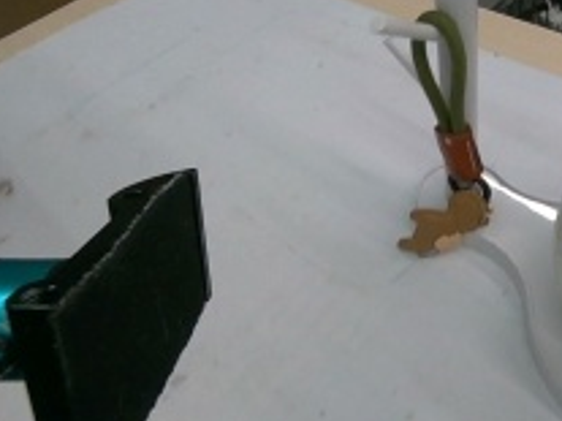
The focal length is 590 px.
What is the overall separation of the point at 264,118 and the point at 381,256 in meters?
0.169

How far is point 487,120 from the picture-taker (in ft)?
1.362

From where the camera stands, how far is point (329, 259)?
36.9 centimetres

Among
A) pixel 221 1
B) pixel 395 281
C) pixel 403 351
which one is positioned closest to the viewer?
pixel 403 351

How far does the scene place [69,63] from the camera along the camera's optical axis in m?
0.593

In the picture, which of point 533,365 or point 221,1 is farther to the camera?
point 221,1

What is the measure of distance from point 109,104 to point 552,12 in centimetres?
134.5

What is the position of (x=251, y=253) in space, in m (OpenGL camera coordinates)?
(-0.017, -0.027, -0.387)

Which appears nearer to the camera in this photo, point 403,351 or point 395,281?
point 403,351

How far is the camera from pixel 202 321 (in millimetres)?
363

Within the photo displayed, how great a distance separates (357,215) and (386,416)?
0.134 meters

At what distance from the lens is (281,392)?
1.051ft

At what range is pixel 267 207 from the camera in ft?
1.345

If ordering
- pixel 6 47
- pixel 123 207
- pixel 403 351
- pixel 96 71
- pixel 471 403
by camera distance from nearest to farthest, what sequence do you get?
1. pixel 123 207
2. pixel 471 403
3. pixel 403 351
4. pixel 96 71
5. pixel 6 47

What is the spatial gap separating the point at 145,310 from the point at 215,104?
43.1 cm

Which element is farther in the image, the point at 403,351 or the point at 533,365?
the point at 403,351

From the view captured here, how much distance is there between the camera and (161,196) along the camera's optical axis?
8.7 cm

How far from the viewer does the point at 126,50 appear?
58.7 cm

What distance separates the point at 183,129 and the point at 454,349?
0.282m

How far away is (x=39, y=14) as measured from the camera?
6.412 feet

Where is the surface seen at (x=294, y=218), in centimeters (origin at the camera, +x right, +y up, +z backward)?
(1.0, -0.5, -39.8)

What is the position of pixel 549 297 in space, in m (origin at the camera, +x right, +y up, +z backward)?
(0.143, -0.047, -0.298)

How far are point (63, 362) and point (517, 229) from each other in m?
0.308
